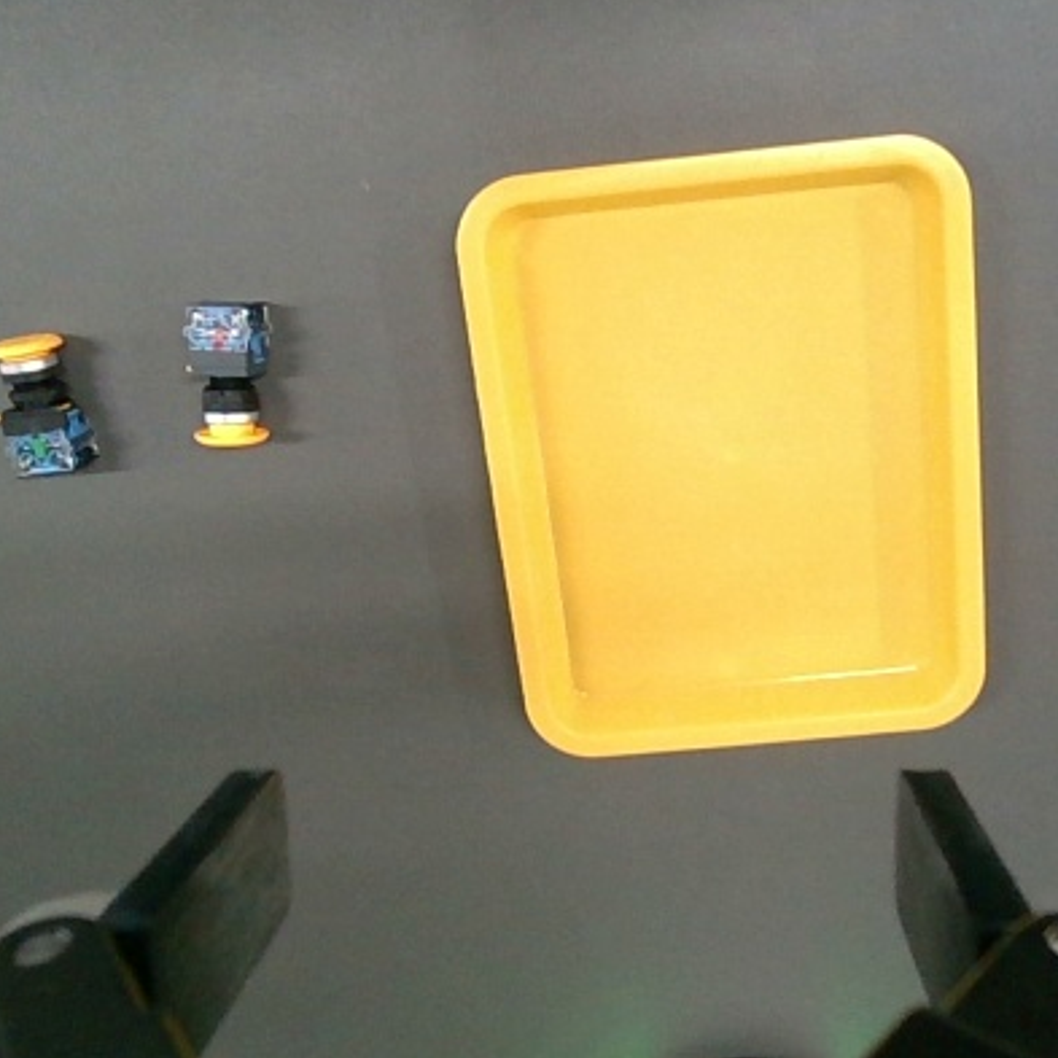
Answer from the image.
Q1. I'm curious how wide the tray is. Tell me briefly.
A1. 26.3 centimeters, roughly.

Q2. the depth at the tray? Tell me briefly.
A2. Approximately 57.5 centimeters.

